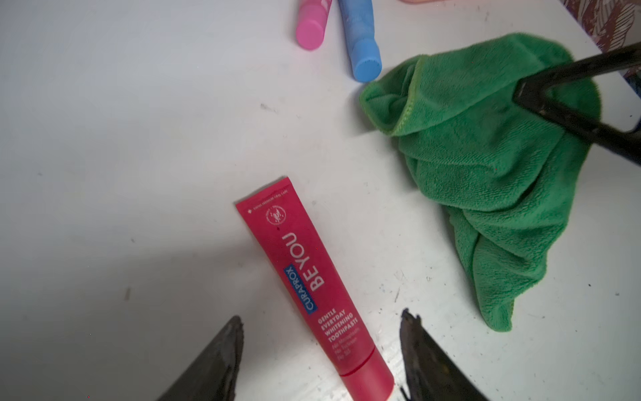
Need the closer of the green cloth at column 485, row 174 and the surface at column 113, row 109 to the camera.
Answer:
The green cloth at column 485, row 174
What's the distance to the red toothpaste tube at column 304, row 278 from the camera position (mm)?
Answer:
150 millimeters
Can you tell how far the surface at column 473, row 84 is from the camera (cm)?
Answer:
15 centimeters
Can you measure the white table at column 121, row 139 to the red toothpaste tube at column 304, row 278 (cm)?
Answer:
17 centimeters
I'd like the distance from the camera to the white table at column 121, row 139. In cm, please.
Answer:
17 centimeters
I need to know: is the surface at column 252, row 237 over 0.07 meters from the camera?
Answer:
Yes
